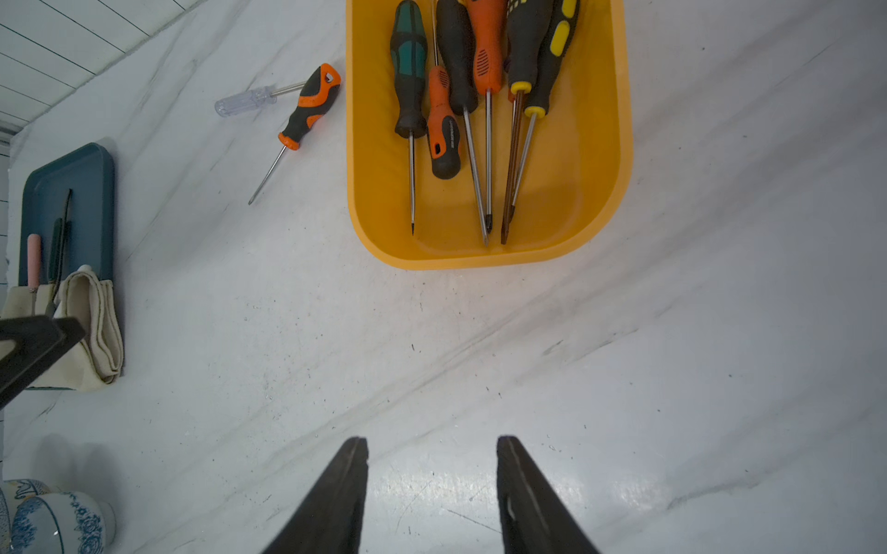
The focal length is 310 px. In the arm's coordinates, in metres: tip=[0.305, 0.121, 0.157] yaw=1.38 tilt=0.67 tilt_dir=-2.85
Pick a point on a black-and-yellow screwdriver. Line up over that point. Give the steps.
Black-and-yellow screwdriver: at (561, 29)
Going straight down, the gripper lands at: (500, 375)
Offset right in the image ≈ 0.049 m
Offset up in the image ≈ 0.215 m
Image right, in the arm's axes = (cos(yaw), sin(yaw)) = (cos(1.38), sin(1.38)) = (0.190, 0.982)
Image up, in the arm's axes = (-sin(yaw), cos(yaw)) = (-0.982, 0.190)
Move = offset right × image right + offset up × image up = 0.049 × (0.190, 0.982) + 0.215 × (-0.982, 0.190) = (-0.202, 0.089) m
New position = tip + move = (0.305, 0.121) + (-0.202, 0.089) = (0.103, 0.210) m
Distance to move = √((-0.202)² + 0.089²) = 0.221 m
Lined up before the move (within 0.02 m)? 0.221 ≥ 0.02, so no
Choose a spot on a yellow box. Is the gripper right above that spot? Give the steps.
Yellow box: at (577, 176)
Going straight down, the gripper lands at: (500, 375)
Offset right in the image ≈ 0.057 m
Offset up in the image ≈ 0.131 m
Image right, in the arm's axes = (cos(yaw), sin(yaw)) = (cos(1.38), sin(1.38)) = (0.190, 0.982)
Image up, in the arm's axes = (-sin(yaw), cos(yaw)) = (-0.982, 0.190)
Move = offset right × image right + offset up × image up = 0.057 × (0.190, 0.982) + 0.131 × (-0.982, 0.190) = (-0.118, 0.081) m
New position = tip + move = (0.305, 0.121) + (-0.118, 0.081) = (0.187, 0.202) m
Distance to move = √((-0.118)² + 0.081²) = 0.143 m
Lined up (within 0.02 m)? 0.143 ≥ 0.02, so no
